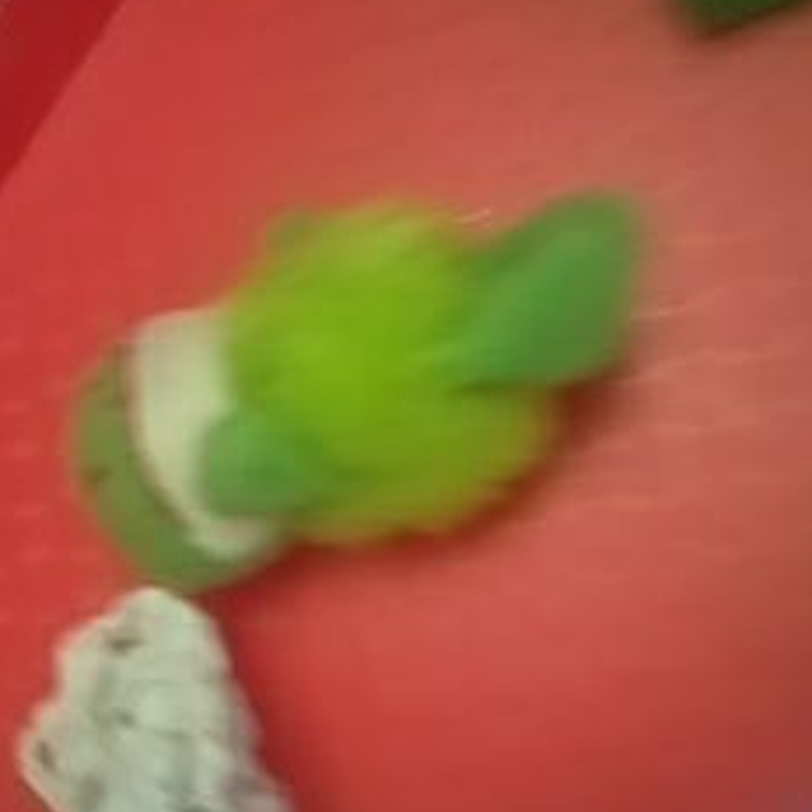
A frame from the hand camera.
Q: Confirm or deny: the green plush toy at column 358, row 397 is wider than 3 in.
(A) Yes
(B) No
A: B
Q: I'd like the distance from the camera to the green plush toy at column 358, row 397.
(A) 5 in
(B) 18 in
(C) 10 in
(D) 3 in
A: A
